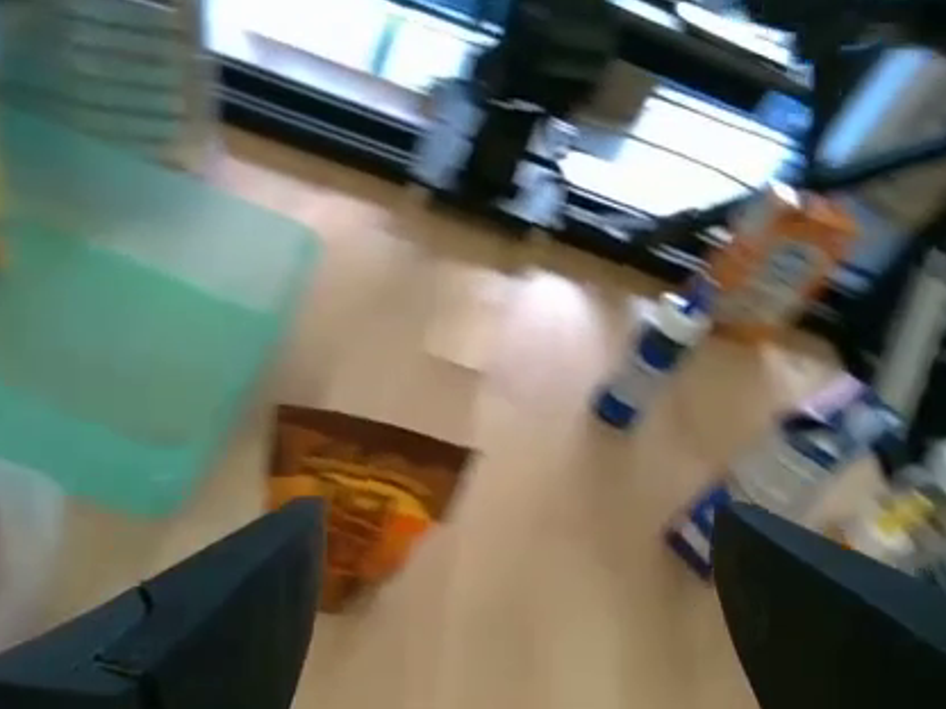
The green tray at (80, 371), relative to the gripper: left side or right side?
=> Left.
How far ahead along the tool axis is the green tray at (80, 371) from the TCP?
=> About 0.281 m.
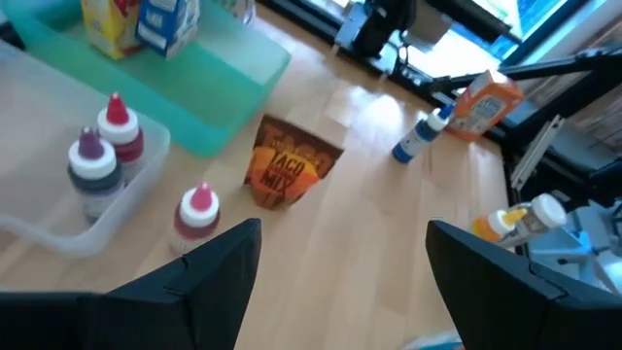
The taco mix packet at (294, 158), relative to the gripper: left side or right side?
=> Left.
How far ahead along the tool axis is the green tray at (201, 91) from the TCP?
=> About 0.335 m.
